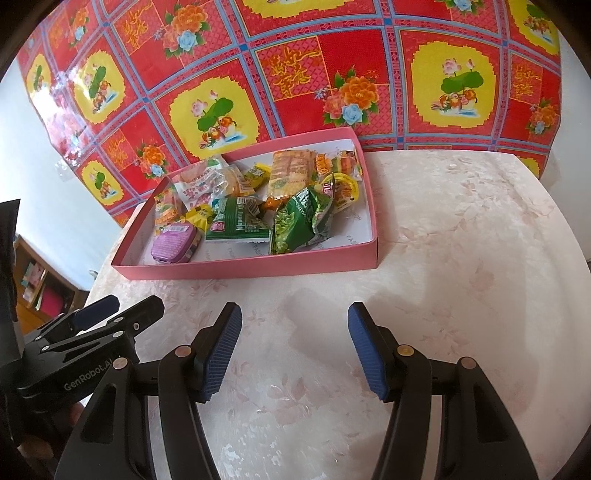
distance camera the tin at (174, 244)
[cm] Return JSON.
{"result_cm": 20.1}

does the box at (259, 268) exceed 23 cm in distance from the camera
Return JSON.
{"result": false}

please estimate depth for the pea bag at (299, 225)
[cm] Return JSON.
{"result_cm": 15.4}

How far away does the spot at (441, 294) sit from the point where this was shot? [cm] Return JSON.
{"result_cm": 12.5}

For this image, determine the depth of the spot at (382, 290). [cm] Return JSON.
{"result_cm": 14.1}

For this image, is the spot at (116, 194) less than 50 cm away from the camera? Return JSON.
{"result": true}

Tell me the distance from the viewpoint to the spot at (158, 190). [cm] Return JSON.
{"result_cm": 28.1}

